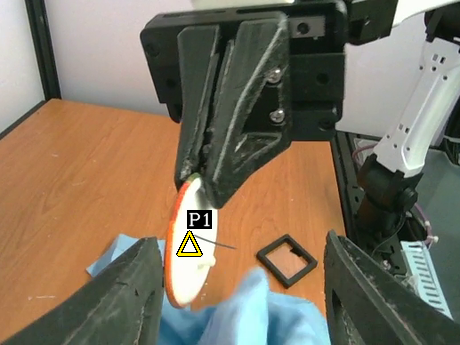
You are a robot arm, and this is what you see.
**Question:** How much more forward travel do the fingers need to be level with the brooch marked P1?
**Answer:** About 0.011 meters.

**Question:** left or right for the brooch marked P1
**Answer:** My answer: left.

